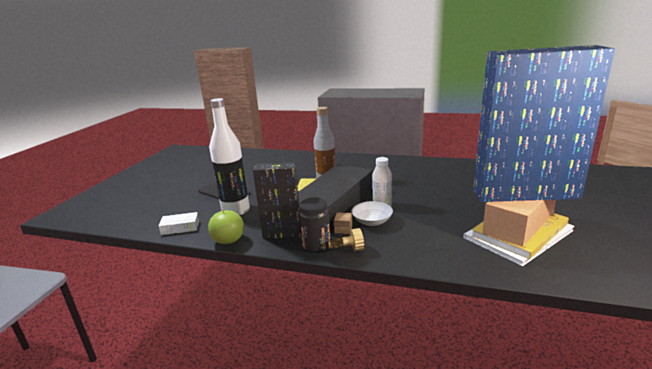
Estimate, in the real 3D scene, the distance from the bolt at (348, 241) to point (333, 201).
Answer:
127 mm or so.
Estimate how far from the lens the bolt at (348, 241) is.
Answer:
Somewhere near 876 mm.
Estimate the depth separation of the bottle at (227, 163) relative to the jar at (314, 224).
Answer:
Roughly 153 mm farther from the camera.
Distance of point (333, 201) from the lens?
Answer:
The depth is 967 mm.
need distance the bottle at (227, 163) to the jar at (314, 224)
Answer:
Somewhere around 302 mm.
